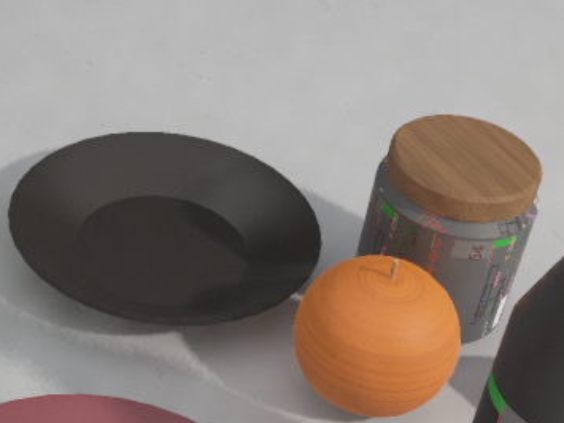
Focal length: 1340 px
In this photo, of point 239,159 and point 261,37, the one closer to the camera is point 239,159.
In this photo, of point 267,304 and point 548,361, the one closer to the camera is point 548,361.
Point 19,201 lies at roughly 697mm from the camera.
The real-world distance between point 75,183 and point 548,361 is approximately 335mm.
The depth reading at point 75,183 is 732mm.
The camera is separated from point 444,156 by 657mm.
